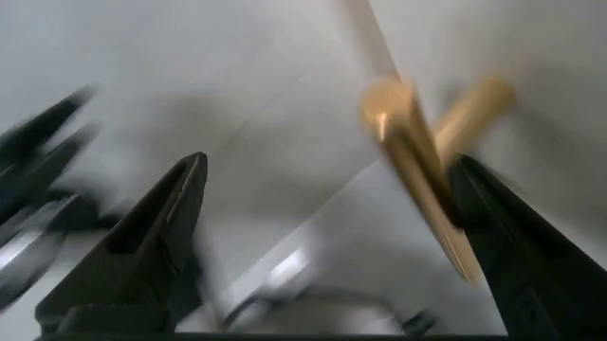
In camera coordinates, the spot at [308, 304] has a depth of 0.602 m.
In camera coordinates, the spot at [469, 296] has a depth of 0.644 m.
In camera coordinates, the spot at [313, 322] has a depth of 0.569 m.
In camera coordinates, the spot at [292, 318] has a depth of 0.596 m.
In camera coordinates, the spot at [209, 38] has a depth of 0.535 m.
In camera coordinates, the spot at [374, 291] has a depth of 0.756 m.
